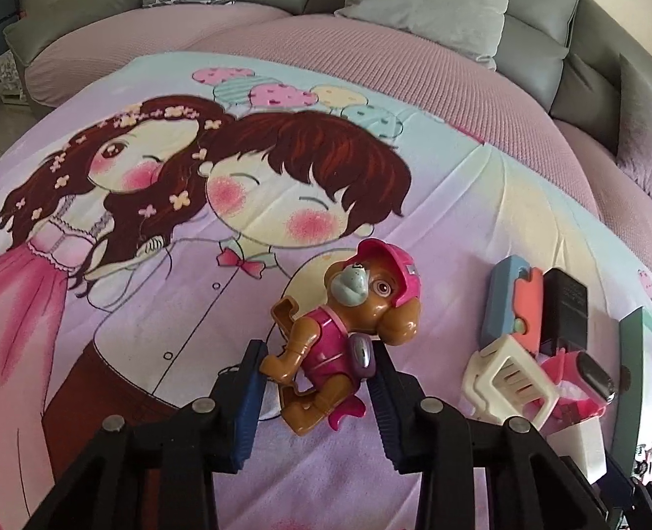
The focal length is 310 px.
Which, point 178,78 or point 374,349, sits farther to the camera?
point 178,78

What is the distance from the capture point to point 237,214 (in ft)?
0.55

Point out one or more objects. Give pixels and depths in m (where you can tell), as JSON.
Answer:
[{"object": "printed blanket", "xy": [117, 302], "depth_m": 0.127}, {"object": "pink watch", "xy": [582, 377]}, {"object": "black box", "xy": [565, 307], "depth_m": 0.147}]

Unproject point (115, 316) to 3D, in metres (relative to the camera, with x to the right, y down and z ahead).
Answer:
(-0.104, 0.025, 0.123)

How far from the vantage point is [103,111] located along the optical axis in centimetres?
20.2

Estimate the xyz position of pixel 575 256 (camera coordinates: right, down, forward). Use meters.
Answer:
(0.228, -0.009, 0.209)

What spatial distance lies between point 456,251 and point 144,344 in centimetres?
18.3

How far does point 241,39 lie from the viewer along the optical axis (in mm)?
380

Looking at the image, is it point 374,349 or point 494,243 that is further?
point 494,243

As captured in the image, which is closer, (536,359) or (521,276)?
(536,359)

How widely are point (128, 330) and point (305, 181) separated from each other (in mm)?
135

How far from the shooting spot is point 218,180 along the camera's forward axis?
17.6 cm

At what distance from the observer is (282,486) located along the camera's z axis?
0.328ft

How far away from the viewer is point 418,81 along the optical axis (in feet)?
1.18

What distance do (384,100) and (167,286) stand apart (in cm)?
27.3

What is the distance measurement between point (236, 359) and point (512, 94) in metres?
0.65

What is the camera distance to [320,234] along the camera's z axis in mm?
169

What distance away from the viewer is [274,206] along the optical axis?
0.570 ft
